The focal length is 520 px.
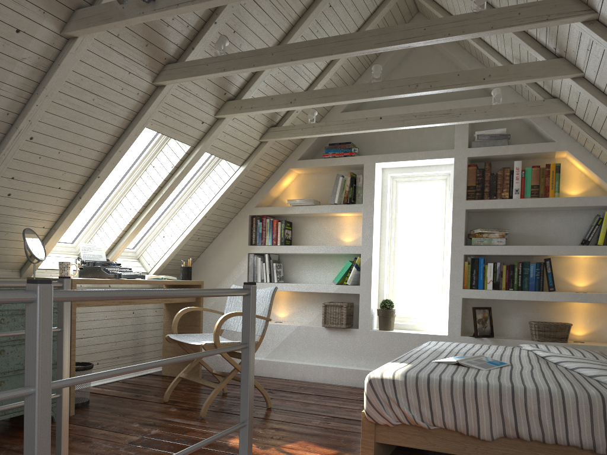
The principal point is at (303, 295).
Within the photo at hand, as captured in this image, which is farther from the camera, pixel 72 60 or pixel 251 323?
pixel 72 60

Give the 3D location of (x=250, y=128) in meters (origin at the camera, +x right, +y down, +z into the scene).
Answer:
(-0.38, -1.19, 3.73)

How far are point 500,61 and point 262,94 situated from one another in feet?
5.03

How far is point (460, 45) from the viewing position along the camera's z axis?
384 centimetres

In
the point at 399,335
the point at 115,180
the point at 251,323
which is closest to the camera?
the point at 251,323

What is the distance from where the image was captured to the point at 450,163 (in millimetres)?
4035

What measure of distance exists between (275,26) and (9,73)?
59.9 inches

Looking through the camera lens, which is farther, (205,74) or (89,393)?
(89,393)

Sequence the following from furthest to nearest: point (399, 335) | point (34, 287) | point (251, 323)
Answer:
point (399, 335) → point (251, 323) → point (34, 287)

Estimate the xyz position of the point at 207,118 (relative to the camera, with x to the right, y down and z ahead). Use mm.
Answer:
(-614, -1133, 3344)

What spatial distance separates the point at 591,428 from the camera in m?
1.88

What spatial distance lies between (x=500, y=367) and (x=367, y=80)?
270cm

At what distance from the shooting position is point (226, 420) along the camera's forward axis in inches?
121

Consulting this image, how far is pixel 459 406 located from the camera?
2062mm

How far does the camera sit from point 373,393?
220 cm

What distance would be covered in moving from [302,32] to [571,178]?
2145 millimetres

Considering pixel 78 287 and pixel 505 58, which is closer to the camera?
pixel 505 58

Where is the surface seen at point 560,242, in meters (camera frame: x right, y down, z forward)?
(1.86, -0.38, 3.77)

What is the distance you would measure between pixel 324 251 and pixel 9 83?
2540 mm

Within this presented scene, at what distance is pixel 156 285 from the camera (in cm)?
453

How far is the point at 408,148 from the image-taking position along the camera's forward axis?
420cm

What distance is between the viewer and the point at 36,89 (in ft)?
7.86

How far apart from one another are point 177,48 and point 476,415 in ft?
7.64
